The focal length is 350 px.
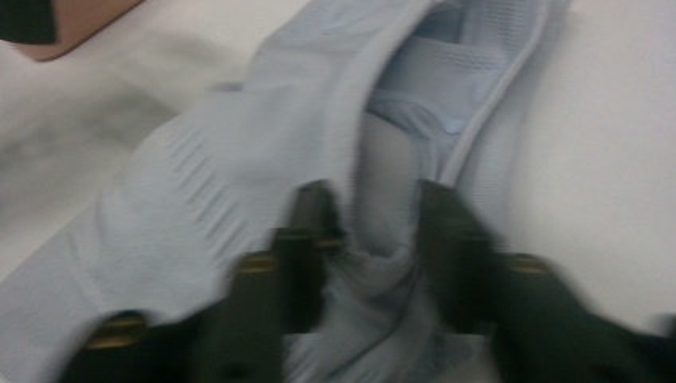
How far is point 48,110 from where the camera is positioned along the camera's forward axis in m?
0.26

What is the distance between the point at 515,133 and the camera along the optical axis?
0.17 meters

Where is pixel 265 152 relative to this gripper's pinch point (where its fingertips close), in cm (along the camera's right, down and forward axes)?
(-4.1, -2.4, 4.4)

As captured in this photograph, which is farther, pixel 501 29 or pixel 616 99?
pixel 501 29

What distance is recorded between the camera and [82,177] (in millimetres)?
218

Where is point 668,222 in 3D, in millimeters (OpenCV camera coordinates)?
(131, 12, 136)

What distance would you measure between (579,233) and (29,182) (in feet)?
1.03

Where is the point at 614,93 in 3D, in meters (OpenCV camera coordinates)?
(0.139, -0.049, 0.173)

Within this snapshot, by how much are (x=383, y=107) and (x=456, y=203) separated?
0.10m

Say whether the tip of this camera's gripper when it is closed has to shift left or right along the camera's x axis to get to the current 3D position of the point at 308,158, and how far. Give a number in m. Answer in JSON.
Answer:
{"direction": "left", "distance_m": 0.020}

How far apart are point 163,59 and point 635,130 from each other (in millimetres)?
305

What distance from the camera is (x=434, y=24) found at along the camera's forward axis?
0.20m

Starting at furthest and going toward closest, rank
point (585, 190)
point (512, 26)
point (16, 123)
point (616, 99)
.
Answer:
point (16, 123), point (512, 26), point (616, 99), point (585, 190)

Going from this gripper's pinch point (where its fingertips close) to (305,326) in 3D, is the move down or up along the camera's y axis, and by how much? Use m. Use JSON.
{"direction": "down", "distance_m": 0.025}

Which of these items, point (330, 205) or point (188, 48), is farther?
point (188, 48)

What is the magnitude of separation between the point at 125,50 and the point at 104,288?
8.45 inches

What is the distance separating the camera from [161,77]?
258 millimetres

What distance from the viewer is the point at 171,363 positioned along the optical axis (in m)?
0.06

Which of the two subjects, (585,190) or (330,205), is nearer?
(330,205)

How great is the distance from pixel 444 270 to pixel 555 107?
0.465 ft

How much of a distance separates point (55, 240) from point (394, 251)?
7.52 inches

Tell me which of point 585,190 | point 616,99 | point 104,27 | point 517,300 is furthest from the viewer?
point 104,27

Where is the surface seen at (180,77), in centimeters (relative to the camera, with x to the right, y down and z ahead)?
(-11.5, -8.3, 25.3)

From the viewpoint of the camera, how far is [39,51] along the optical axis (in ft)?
0.97

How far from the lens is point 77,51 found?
0.30 meters

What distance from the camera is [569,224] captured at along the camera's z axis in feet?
0.47

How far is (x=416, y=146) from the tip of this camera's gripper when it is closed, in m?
0.07
